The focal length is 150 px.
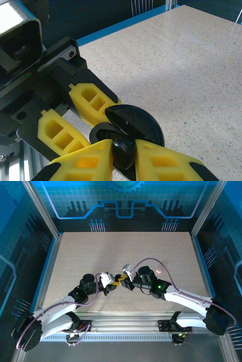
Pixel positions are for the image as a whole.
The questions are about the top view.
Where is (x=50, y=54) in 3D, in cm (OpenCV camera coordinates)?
(-6.0, -3.1, 12.4)

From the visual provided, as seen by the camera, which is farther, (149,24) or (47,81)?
(149,24)

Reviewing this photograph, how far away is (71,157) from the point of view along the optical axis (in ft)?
0.222

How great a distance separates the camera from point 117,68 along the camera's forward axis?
0.458 m

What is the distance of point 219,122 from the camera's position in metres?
0.300

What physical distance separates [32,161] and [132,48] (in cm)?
42.8

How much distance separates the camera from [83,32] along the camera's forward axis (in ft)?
2.102

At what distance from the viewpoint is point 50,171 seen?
2.25 inches

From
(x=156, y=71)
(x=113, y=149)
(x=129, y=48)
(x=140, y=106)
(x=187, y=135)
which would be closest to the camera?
(x=113, y=149)

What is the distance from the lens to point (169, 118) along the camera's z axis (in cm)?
32.3

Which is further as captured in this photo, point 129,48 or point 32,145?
point 129,48

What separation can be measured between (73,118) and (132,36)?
0.378 m

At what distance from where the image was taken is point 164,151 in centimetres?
7.2

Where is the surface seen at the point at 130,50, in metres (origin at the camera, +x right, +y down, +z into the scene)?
(0.032, -0.142, 0.508)

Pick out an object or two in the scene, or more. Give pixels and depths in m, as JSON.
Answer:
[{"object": "small rounded black earbud", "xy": [122, 150], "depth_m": 0.077}]

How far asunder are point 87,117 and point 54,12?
22.41 inches

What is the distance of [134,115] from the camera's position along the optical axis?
0.307ft

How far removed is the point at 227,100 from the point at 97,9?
56.5 cm
